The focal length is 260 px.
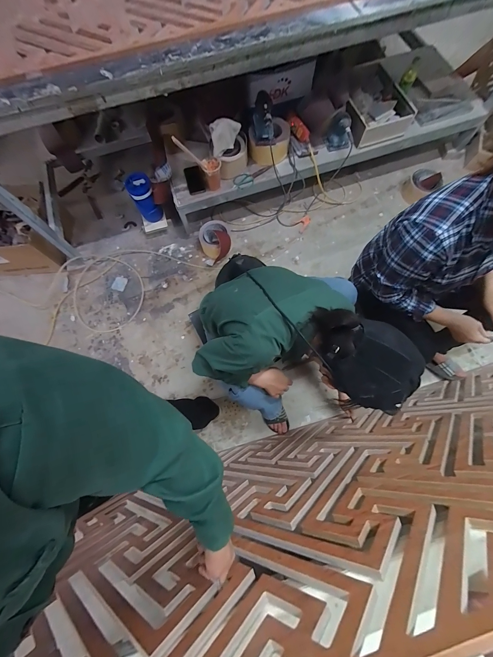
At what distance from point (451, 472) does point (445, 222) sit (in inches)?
23.58

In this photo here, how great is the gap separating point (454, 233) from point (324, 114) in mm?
1102

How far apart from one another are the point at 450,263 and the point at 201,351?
743 millimetres

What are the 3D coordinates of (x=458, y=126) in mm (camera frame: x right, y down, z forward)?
(1169, -1117, 1413)

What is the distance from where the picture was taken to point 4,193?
101.9 cm

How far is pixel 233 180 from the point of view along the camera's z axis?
1.286 metres

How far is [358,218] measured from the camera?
1525mm

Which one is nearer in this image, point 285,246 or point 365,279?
point 365,279

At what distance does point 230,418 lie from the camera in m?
1.207

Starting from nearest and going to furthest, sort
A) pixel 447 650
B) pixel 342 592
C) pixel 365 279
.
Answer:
pixel 447 650
pixel 342 592
pixel 365 279

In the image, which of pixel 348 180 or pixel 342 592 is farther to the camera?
pixel 348 180

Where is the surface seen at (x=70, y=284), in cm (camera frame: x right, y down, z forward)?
(-103.4, -25.8, 150.4)

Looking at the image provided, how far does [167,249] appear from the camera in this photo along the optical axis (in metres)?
1.539

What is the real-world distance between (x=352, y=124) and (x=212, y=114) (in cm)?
73.4

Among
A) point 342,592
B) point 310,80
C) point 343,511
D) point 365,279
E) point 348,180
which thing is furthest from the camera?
point 348,180

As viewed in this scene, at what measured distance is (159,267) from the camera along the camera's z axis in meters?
1.517

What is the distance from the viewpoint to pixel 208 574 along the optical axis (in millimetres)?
443

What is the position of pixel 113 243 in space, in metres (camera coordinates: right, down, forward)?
(-0.834, -0.533, 1.605)

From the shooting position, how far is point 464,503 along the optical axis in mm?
479

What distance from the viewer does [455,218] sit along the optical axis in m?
0.643

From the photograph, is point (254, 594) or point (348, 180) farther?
point (348, 180)

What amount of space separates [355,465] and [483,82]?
232.8 cm

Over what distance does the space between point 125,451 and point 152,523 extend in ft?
2.296
